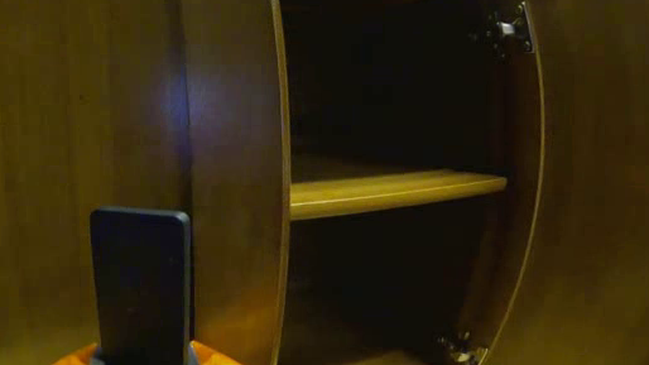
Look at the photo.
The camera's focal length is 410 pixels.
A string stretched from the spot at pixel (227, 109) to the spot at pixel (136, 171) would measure 0.046 metres.
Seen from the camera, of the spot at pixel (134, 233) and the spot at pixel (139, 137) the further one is the spot at pixel (139, 137).
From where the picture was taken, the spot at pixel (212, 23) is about 0.126 metres away.
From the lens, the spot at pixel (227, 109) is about 0.132 metres away.
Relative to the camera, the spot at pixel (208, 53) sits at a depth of 0.129 metres.
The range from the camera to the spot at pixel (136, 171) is 0.141 metres.
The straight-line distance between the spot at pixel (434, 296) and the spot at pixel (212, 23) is 0.467 metres.
